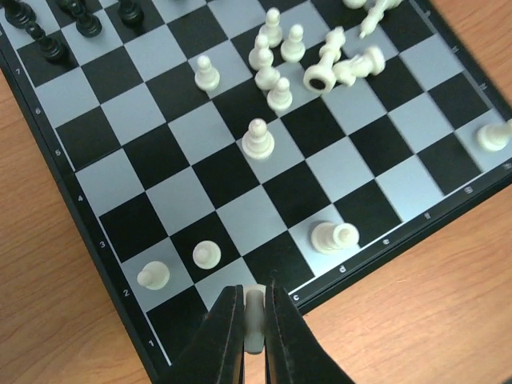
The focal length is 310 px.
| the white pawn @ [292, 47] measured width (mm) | 13 |
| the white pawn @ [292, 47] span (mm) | 22 |
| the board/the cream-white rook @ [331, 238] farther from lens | board |
